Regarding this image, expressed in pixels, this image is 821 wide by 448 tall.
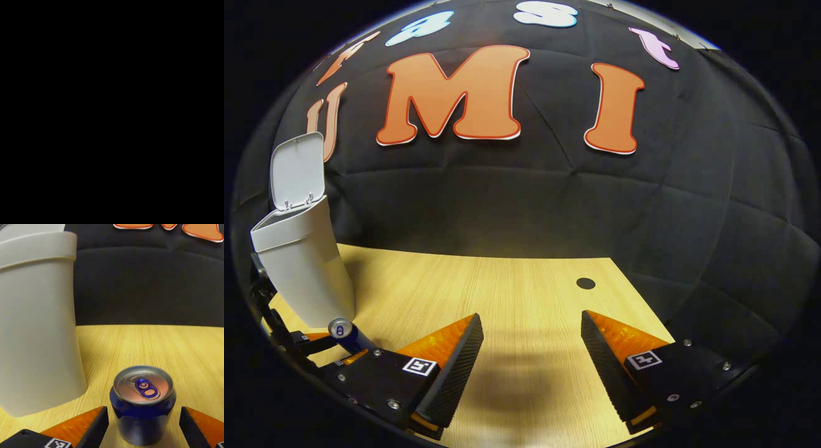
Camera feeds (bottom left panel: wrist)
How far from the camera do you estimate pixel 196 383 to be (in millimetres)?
268

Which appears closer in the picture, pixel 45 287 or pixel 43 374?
pixel 45 287

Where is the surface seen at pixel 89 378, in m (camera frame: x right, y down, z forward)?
(-0.055, 0.112, 0.330)

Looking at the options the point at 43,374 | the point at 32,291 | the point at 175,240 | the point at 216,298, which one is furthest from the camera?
the point at 216,298

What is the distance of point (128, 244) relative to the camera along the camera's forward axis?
1.377 ft

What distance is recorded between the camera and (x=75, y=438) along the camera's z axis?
3.08 inches

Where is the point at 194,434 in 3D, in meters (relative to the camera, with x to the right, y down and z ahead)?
(0.061, 0.089, 0.079)

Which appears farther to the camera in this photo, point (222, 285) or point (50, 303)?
point (222, 285)

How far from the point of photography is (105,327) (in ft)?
2.003

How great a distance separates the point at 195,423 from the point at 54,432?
0.377 feet

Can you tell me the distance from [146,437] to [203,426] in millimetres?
83

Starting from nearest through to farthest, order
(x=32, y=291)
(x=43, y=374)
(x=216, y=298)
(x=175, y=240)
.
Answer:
1. (x=32, y=291)
2. (x=43, y=374)
3. (x=175, y=240)
4. (x=216, y=298)

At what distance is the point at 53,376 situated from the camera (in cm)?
23.3

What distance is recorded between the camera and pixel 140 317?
1.924 feet

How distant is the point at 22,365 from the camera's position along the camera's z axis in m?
0.200

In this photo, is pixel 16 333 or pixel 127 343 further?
pixel 127 343

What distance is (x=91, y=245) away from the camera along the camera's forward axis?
43.7cm

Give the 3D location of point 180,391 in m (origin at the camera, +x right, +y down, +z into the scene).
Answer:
(0.135, 0.128, 0.255)

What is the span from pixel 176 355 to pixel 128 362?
141 millimetres

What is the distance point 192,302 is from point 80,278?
0.450m

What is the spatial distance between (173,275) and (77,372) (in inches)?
18.76

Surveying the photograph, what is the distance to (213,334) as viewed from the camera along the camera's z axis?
0.485 meters

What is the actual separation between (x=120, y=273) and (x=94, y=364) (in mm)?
368
